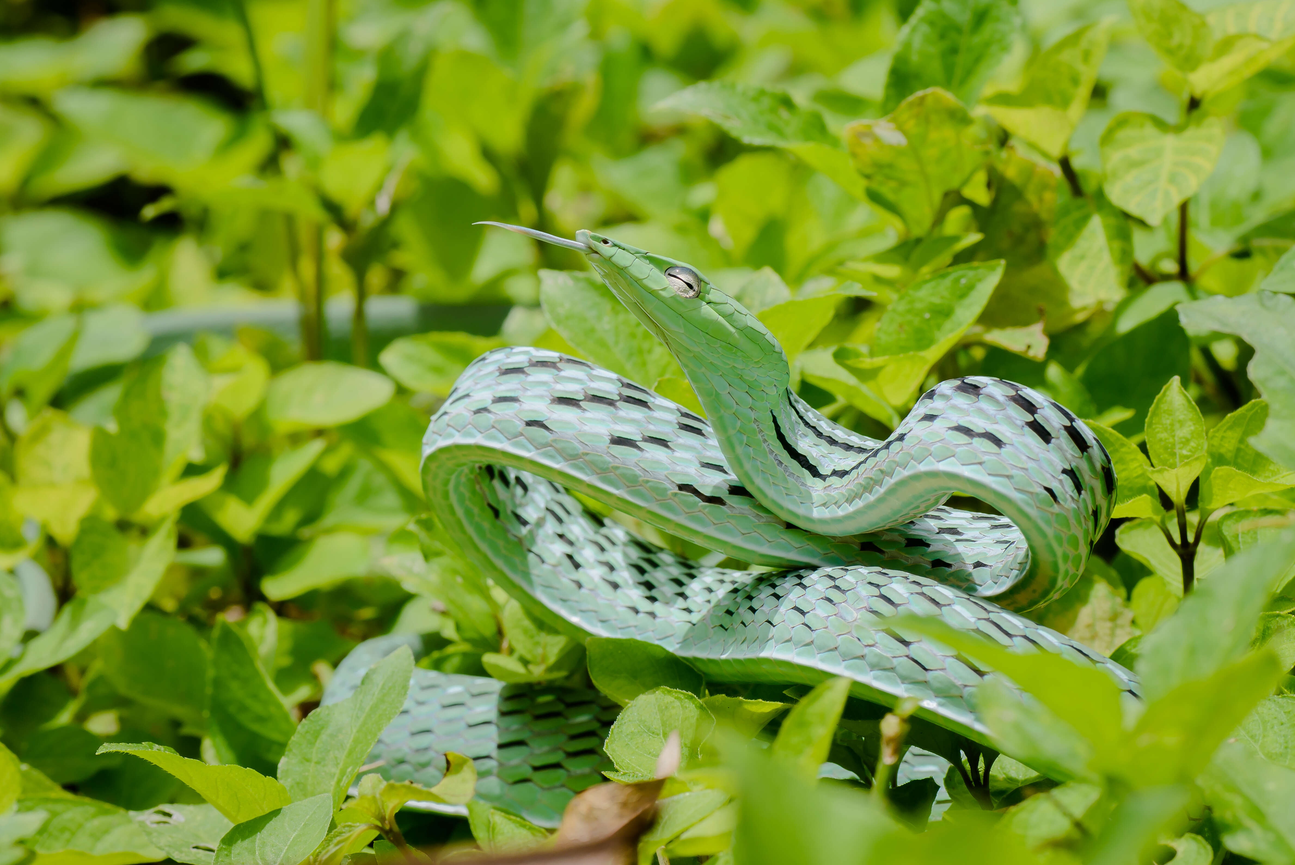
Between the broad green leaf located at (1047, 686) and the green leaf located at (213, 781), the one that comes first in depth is the broad green leaf.
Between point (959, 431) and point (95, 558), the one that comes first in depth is point (959, 431).
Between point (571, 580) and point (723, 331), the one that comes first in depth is point (723, 331).
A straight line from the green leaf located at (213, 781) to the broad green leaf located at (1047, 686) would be 16.0 cm long.
